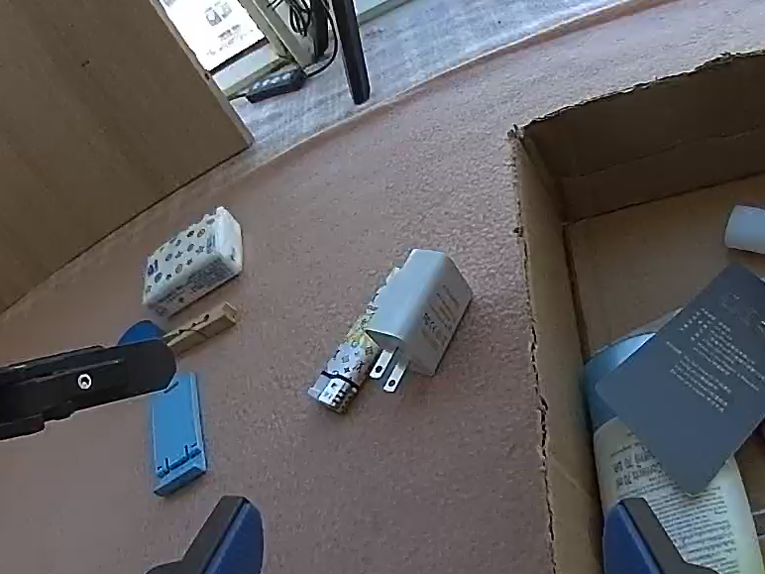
Prompt: To push the white charger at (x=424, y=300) toward the blue cap at (x=627, y=345), which side of the white charger does my hand go on, left or right, from the camera's view?
Response: left

Prompt: Sliding the blue cap at (x=627, y=345) straight sideways in the image until it meets the white charger, which direction would it travel: left or right?
Response: left

Prompt: If a hook dragged the blue case at (x=176, y=408) horizontally until it reached the nearer side edge of the picture, would it move right or left?
Response: left

Prompt: For the slowest grab of the blue case at (x=176, y=408), should the gripper parked at the right or left edge of the picture be used?
Response: right

